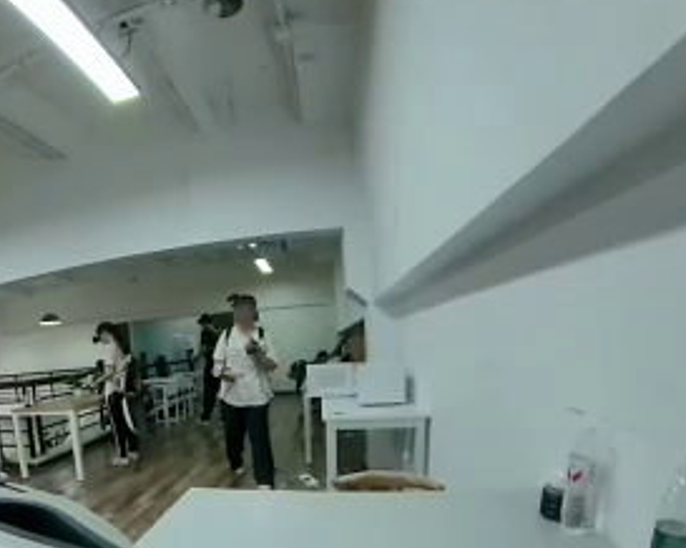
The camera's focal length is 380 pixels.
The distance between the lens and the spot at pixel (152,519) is 192 cm.
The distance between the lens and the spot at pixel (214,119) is 335 cm.
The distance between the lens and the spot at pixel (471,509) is 83 cm.
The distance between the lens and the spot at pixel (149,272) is 415 cm.
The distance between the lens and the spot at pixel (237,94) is 319 cm.
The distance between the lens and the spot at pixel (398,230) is 213 cm.
